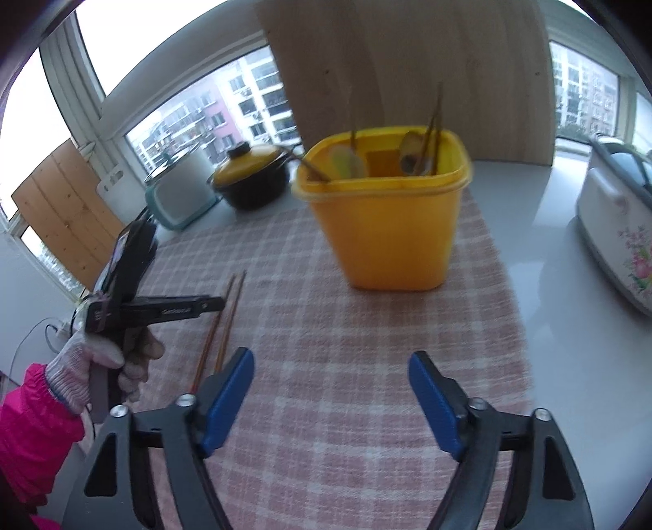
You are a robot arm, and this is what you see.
- Out of the spot at <247, 198> and the yellow container at <387, 228>, which is closer in?
= yellow container at <387, 228>
- Out of the spot at <436, 353> and the spot at <507, 146>, which is closer in?
= spot at <436, 353>
- Out of the spot at <188, 99> and the spot at <180, 328>, which is closer in?
= spot at <180, 328>
- Where along the depth axis is the spot at <272, 356>, counting from the camera? Measure in centimetres.
= 25.8
- Camera distance of the spot at <342, 141>? Measure in centimetres.
= 23.1
- The spot at <180, 328> to the yellow container at <387, 228>, how far? Measure in centimetres.
= 31.8
- How much distance lies between the spot at <247, 198> and the spot at <436, 353>, point to point? Measure in centimetres.
= 40.7
